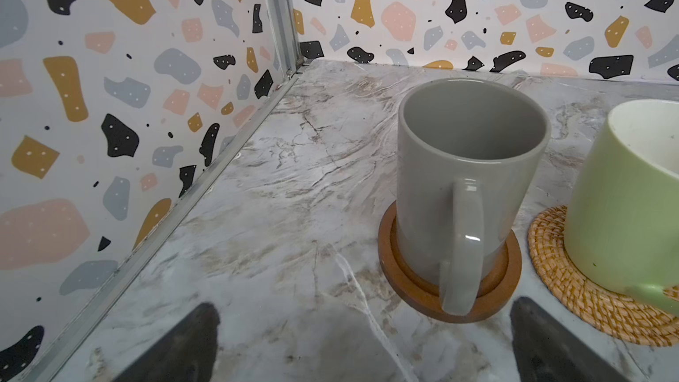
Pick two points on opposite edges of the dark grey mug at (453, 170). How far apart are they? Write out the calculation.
Real size ≈ 13.1 cm
Endpoints: (412, 269), (491, 82)
Apparent size = √((491 - 412)² + (269 - 82)²) = 203 px
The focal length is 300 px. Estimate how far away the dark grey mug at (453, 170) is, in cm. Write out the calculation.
Distance = focal length · real size / apparent size = 300 · 13.1 / 203 = 19.4 cm
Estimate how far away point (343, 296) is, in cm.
22.1
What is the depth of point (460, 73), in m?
0.469
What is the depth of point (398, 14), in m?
0.490
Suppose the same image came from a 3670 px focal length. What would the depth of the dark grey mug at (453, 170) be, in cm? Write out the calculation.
Distance = focal length · real size / apparent size = 3670 · 13.1 / 203 = 236.8 cm
